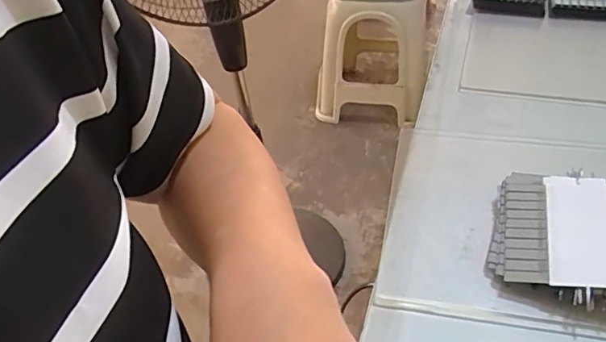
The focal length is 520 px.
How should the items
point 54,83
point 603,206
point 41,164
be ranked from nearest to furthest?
point 41,164
point 54,83
point 603,206

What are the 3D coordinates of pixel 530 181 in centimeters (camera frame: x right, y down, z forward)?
(14.4, 0.6, 32.6)

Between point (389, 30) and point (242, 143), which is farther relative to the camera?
point (389, 30)

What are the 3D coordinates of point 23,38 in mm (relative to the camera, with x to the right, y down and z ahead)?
(-110, -52, 205)

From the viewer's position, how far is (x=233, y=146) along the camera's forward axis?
32.1cm

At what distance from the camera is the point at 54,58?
21.8cm

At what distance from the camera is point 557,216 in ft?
1.018

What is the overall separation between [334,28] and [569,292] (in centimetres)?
149.6

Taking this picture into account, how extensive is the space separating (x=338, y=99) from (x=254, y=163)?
150.5 centimetres

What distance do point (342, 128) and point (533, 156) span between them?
140.4 cm

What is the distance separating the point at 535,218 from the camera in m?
0.302

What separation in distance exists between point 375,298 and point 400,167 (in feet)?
0.375

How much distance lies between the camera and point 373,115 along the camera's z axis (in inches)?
69.92

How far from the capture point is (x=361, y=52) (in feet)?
6.843

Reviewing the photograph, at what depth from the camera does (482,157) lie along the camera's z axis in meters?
0.384

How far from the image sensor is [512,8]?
1.856ft

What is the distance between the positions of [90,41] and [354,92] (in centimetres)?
155.8

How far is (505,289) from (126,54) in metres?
0.235

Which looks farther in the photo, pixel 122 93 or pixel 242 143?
pixel 242 143

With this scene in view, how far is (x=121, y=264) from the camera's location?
0.681ft

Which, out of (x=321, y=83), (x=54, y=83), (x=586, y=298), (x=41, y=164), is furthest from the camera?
(x=321, y=83)

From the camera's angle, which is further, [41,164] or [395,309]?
[395,309]

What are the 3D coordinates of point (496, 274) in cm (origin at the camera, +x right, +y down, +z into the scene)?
(10.7, 5.7, 28.4)
